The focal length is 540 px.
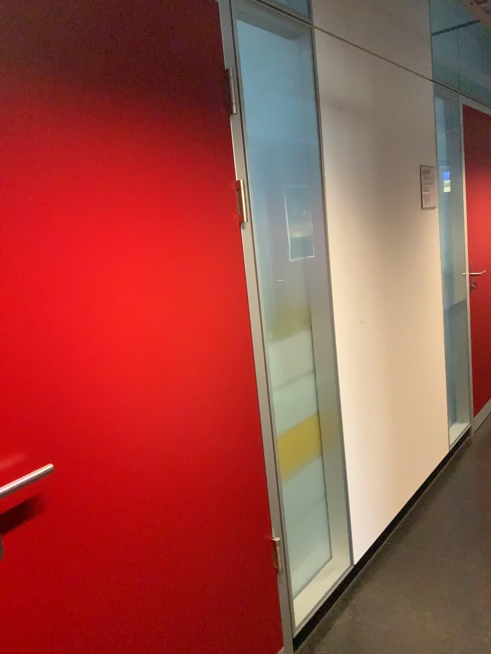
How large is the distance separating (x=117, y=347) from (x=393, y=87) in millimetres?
1955

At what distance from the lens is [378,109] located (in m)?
2.38

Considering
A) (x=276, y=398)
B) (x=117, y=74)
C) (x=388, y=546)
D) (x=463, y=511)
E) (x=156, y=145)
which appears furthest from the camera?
(x=463, y=511)

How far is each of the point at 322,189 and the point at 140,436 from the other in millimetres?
1172

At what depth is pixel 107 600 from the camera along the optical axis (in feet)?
4.06

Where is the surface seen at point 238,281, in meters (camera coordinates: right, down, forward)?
(-0.02, -0.12, 1.62)

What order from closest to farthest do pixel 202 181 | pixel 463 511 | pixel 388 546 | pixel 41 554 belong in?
1. pixel 41 554
2. pixel 202 181
3. pixel 388 546
4. pixel 463 511

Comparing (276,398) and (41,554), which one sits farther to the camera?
(276,398)

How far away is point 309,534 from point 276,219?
4.00 feet

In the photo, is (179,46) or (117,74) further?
(179,46)

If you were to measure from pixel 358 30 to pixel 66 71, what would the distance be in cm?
149

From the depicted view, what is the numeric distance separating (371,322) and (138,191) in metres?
1.36

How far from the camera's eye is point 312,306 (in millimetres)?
2051

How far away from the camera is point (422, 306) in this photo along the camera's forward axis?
281 centimetres

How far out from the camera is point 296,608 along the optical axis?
6.50 feet

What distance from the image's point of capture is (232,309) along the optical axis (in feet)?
5.28

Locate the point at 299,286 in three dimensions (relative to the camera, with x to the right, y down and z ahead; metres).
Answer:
(0.21, -0.13, 2.05)

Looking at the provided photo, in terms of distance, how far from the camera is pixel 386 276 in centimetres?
247

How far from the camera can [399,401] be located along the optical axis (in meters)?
2.61

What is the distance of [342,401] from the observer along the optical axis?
7.12 ft

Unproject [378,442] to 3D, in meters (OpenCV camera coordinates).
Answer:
(0.60, 0.55, 2.43)

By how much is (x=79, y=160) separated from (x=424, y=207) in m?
2.14

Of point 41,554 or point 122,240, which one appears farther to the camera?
point 122,240
